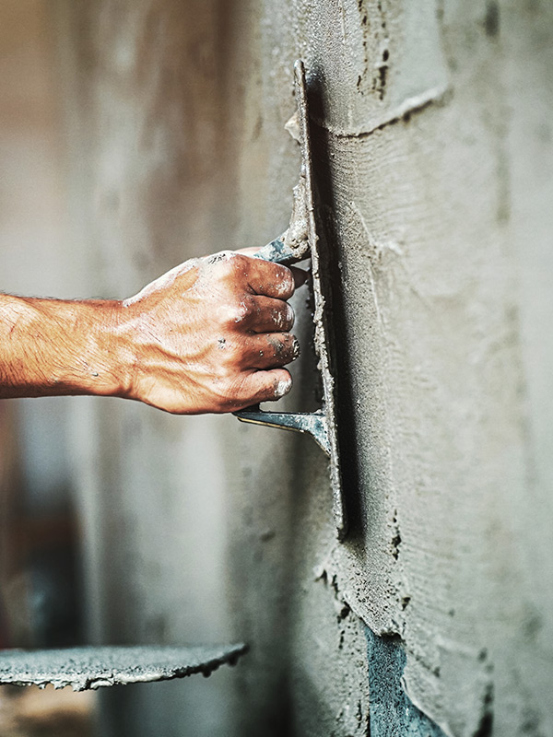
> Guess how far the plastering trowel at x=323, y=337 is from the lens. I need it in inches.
21.7 inches
